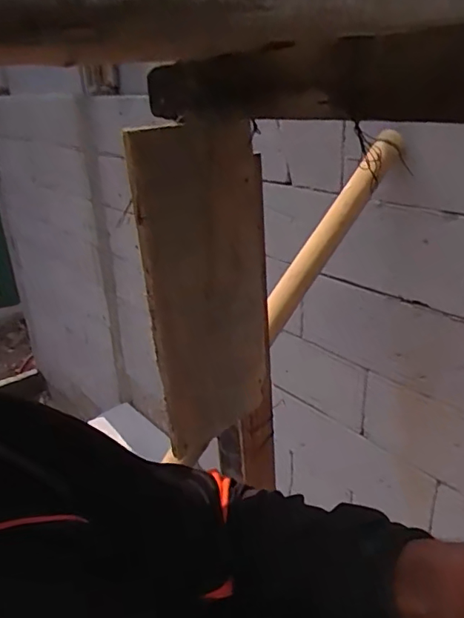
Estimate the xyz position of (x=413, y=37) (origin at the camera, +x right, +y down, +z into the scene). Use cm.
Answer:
(13.2, -19.7, 37.0)

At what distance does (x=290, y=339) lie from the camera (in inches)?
55.02

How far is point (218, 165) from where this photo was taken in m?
0.573

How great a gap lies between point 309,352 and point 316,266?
0.462 metres

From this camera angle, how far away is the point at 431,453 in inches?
45.33

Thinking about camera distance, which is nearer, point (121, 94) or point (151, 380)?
point (121, 94)

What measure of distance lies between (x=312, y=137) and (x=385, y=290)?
383mm

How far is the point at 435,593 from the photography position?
0.832 feet

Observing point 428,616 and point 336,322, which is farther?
point 336,322

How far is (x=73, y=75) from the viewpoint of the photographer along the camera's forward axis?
5.517ft

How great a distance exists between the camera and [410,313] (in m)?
1.099

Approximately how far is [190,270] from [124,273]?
150.6cm

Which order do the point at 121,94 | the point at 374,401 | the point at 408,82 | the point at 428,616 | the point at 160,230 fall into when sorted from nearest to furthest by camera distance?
the point at 428,616 < the point at 408,82 < the point at 160,230 < the point at 374,401 < the point at 121,94

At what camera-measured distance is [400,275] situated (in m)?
1.093

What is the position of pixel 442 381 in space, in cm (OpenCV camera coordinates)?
(45.3, 15.5, 107.8)

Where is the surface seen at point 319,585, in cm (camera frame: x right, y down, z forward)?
(5.4, 17.1, 30.8)

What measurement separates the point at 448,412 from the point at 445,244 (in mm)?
373

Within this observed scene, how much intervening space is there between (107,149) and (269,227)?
2.671 ft

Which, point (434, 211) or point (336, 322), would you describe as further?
point (336, 322)

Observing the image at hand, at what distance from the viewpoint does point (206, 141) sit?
22.23 inches

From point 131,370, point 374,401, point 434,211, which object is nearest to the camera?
point 434,211

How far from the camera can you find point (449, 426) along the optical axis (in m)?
1.096

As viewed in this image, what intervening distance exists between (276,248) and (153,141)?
0.854 m
